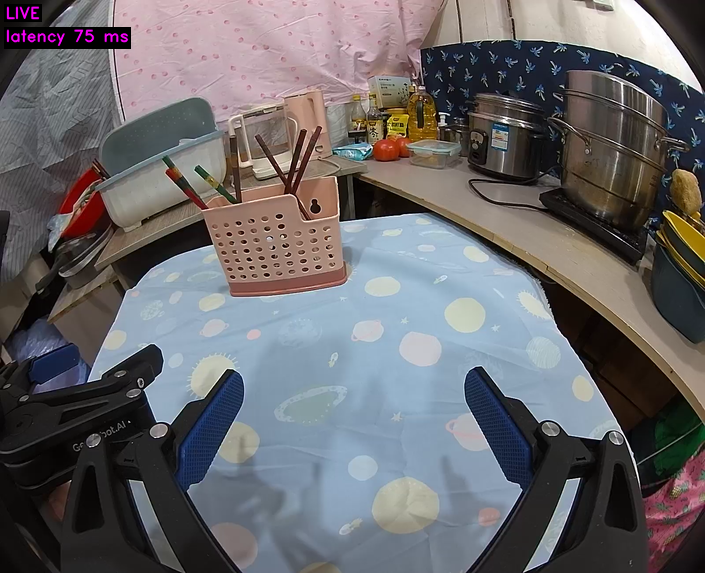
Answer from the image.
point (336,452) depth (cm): 21.2
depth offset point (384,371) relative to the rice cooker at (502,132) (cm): -29.1
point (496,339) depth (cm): 29.0
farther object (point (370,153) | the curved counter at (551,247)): point (370,153)
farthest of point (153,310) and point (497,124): point (497,124)
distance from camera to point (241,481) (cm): 18.7
